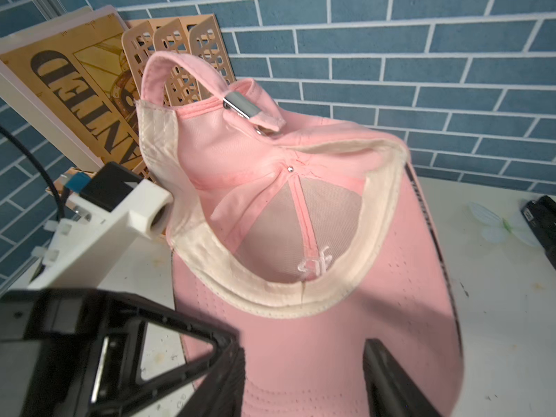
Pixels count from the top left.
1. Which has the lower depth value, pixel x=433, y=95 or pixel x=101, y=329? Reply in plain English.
Comparing how far pixel x=433, y=95 and pixel x=101, y=329 are from the camera, the nearer is pixel x=101, y=329.
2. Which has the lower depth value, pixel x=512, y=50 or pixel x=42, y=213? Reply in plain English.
Comparing how far pixel x=512, y=50 and pixel x=42, y=213 are from the camera, the nearer is pixel x=512, y=50.
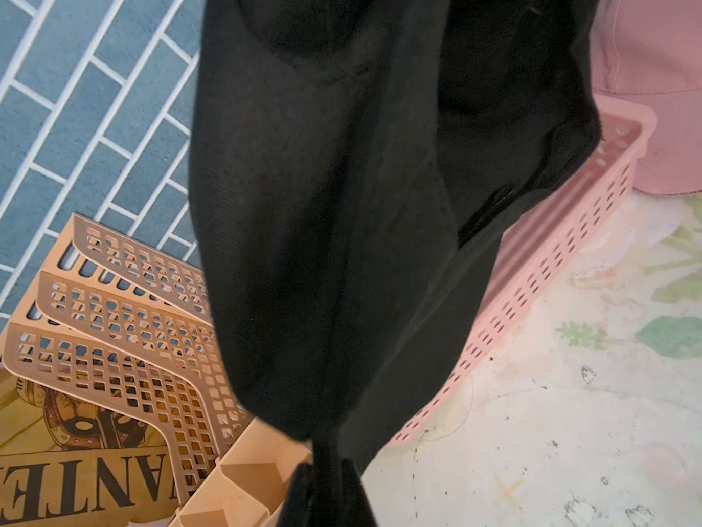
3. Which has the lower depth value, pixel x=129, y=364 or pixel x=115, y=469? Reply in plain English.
Comparing how far pixel x=129, y=364 and pixel x=115, y=469 are from the camera, the nearer is pixel x=115, y=469.
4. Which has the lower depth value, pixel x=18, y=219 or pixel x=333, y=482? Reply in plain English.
Comparing how far pixel x=18, y=219 and pixel x=333, y=482 are from the camera, the nearer is pixel x=333, y=482.
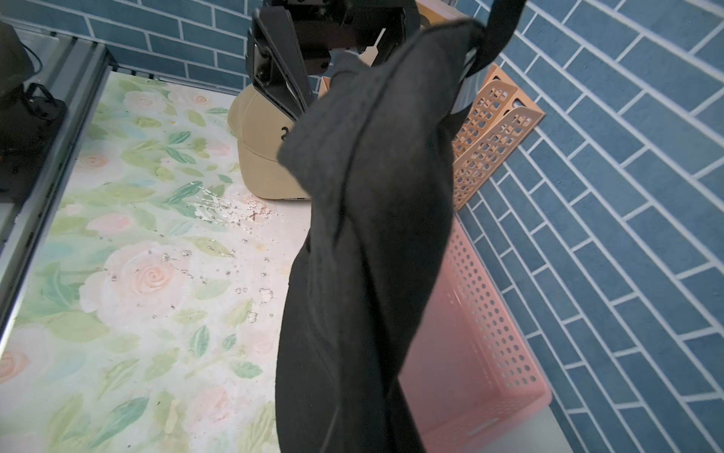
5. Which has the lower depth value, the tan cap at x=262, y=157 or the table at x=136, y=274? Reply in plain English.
Comparing how far the tan cap at x=262, y=157 and the table at x=136, y=274 are from the camera, the nearer is the table.
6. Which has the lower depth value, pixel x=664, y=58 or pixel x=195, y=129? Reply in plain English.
Comparing how far pixel x=664, y=58 and pixel x=195, y=129 are from the camera, the nearer is pixel x=664, y=58.
